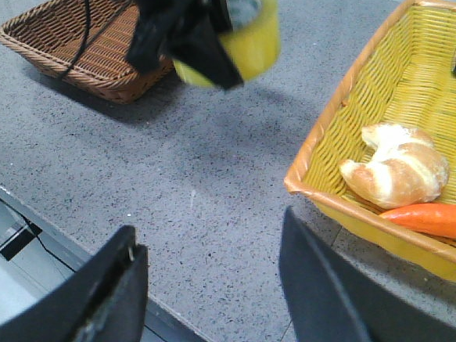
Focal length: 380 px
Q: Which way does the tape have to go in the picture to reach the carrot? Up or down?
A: down
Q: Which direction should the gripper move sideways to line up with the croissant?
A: right
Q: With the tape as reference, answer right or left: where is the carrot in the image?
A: right
